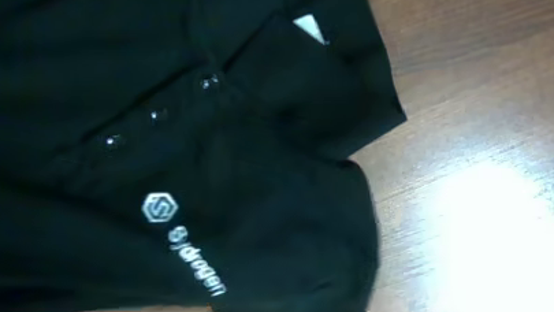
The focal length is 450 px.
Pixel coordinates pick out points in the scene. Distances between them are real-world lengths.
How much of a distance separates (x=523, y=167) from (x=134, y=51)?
309 millimetres

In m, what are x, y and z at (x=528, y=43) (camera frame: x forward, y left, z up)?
(0.324, -0.190, 0.085)

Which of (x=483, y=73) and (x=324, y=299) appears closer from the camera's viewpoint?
(x=483, y=73)

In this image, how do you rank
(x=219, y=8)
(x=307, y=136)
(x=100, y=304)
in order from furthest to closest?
(x=100, y=304) > (x=307, y=136) > (x=219, y=8)

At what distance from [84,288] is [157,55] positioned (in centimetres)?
19.1

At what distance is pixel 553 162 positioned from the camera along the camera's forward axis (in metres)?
0.34

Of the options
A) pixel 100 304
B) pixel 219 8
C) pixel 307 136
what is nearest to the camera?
pixel 219 8

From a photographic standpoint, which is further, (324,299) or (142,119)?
(324,299)

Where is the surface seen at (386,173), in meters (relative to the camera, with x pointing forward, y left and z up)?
(0.343, -0.087, -0.014)

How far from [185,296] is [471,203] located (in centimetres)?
24.5

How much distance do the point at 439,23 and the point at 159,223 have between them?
10.15 inches

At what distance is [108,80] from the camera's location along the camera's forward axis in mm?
324

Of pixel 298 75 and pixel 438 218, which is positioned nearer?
pixel 298 75

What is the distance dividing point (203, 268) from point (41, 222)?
0.12 meters

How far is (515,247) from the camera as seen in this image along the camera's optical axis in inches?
14.14

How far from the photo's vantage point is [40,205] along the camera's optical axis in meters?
0.34

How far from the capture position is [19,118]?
0.33 m

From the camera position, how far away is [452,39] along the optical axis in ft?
1.06

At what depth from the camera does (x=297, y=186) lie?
34.3 centimetres

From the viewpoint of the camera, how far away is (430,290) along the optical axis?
1.200 feet

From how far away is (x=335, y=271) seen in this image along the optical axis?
1.175ft

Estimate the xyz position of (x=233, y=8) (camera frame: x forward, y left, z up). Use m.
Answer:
(0.312, 0.029, 0.100)
